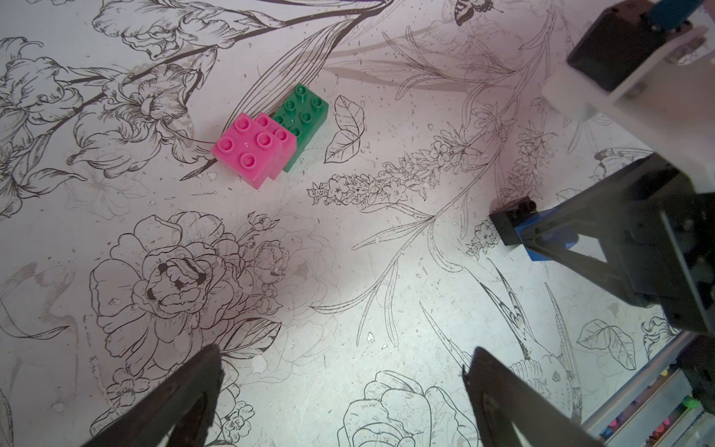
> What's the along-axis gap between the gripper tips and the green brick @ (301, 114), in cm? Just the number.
15.6
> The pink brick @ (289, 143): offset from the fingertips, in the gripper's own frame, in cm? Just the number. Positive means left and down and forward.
[4.1, -5.1, 12.3]
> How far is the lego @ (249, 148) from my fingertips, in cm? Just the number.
12.6
